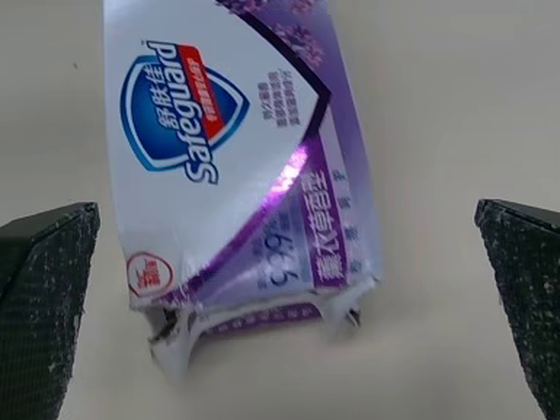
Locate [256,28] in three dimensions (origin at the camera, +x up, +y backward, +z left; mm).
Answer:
(47, -143, 6)

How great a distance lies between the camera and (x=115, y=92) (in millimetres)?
131

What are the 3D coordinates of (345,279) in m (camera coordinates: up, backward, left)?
(-0.015, -0.123, -0.014)

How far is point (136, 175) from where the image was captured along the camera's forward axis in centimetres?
12.6

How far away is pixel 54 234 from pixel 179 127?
0.056 meters

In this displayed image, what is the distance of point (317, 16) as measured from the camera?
0.484 ft

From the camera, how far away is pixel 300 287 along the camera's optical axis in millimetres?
122

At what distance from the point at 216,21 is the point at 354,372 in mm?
94

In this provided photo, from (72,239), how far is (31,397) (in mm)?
26

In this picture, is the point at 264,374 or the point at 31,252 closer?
the point at 31,252

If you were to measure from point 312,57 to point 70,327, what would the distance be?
89 mm

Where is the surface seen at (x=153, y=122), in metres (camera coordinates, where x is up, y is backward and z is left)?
(0.021, -0.130, 0.030)

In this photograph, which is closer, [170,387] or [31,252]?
[31,252]

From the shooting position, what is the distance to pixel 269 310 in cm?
13.3

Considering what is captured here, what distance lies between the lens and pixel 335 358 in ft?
0.471

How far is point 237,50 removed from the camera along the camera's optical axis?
140mm

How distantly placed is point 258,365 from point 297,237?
38 millimetres

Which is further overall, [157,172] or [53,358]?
[157,172]

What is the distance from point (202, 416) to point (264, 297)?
37 millimetres

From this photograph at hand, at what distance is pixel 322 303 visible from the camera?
0.437ft

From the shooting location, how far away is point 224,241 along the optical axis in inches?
4.85
